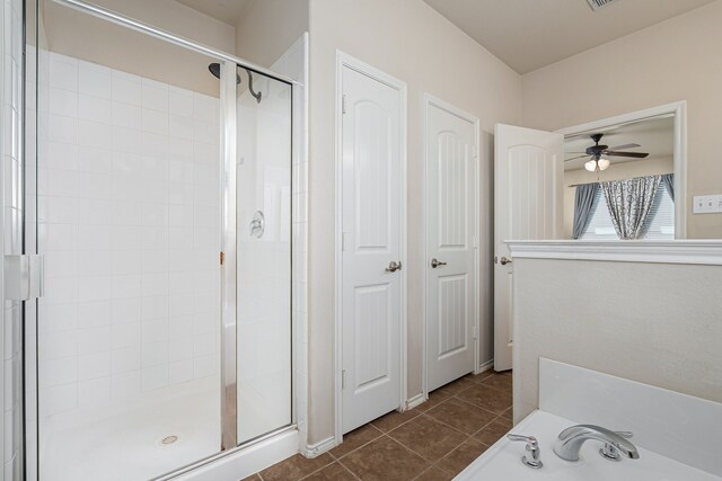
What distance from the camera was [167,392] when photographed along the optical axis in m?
2.13

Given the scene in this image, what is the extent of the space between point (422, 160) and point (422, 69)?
63cm

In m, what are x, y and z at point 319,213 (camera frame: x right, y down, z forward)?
(-0.21, -0.14, 1.67)

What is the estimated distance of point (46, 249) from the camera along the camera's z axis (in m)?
1.75

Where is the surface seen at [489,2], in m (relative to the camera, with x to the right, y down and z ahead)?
(0.89, -1.65, 2.24)

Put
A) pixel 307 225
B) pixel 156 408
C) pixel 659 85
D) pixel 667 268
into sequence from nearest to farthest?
1. pixel 667 268
2. pixel 307 225
3. pixel 156 408
4. pixel 659 85

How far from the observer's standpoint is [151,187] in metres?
2.10

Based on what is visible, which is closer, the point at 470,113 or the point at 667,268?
the point at 667,268

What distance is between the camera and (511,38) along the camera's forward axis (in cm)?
264

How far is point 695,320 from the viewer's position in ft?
2.77

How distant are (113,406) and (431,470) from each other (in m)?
1.86

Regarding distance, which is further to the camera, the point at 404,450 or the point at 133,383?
the point at 133,383

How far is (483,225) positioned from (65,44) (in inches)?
119

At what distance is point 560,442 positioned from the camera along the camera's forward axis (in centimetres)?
87

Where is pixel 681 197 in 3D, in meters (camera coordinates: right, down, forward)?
(2.30, -0.31, 2.31)

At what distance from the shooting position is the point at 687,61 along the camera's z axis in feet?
7.61

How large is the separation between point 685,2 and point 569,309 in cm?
269

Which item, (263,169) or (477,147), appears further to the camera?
(477,147)

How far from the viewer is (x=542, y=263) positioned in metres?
1.13

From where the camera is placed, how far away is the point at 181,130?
222 cm

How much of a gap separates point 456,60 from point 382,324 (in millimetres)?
2073

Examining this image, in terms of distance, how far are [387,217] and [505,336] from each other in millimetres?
1584

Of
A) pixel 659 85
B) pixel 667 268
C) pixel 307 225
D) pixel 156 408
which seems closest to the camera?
pixel 667 268
